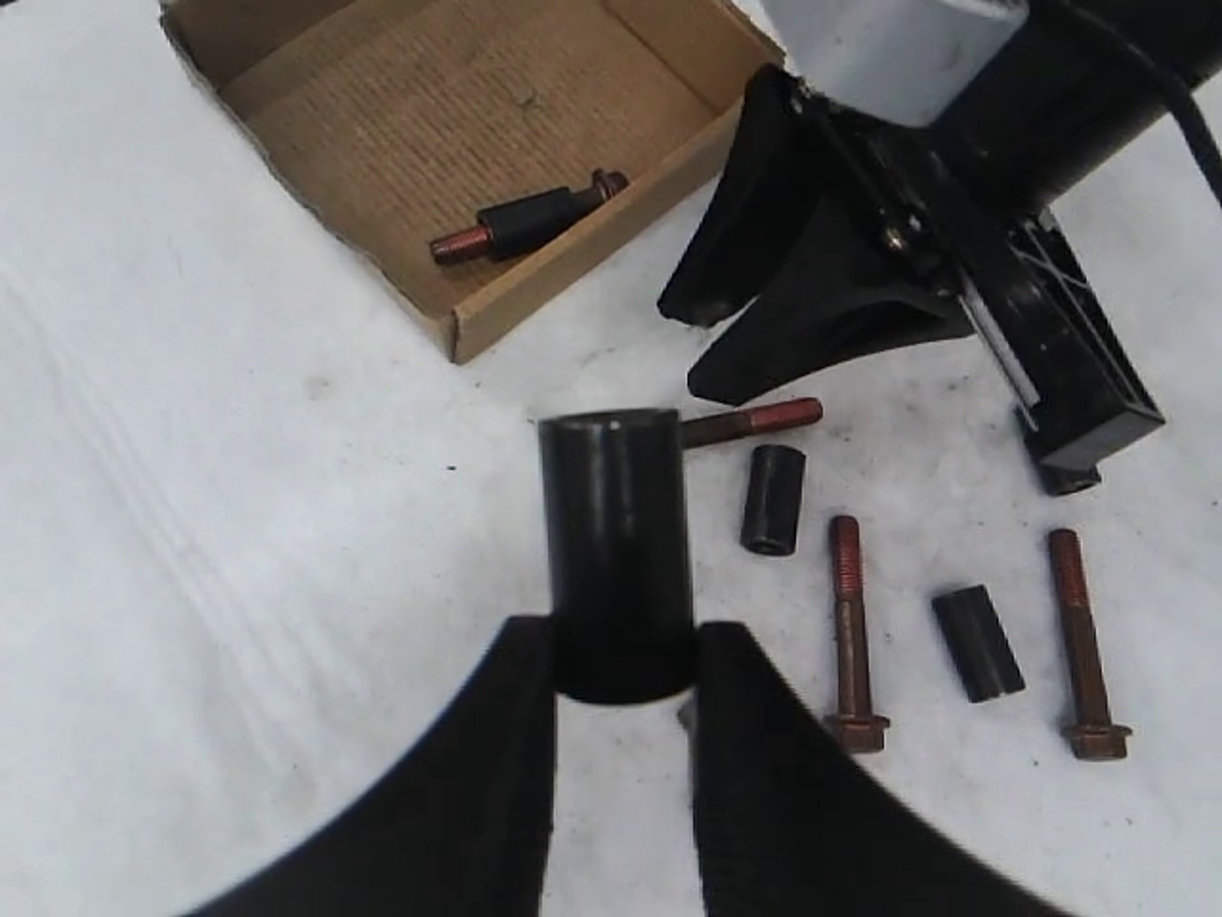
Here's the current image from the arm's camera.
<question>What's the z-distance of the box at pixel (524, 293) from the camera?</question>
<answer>about 30 cm</answer>
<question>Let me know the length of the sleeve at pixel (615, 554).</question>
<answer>about 3 cm</answer>
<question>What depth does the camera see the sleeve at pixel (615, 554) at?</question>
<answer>about 11 cm</answer>
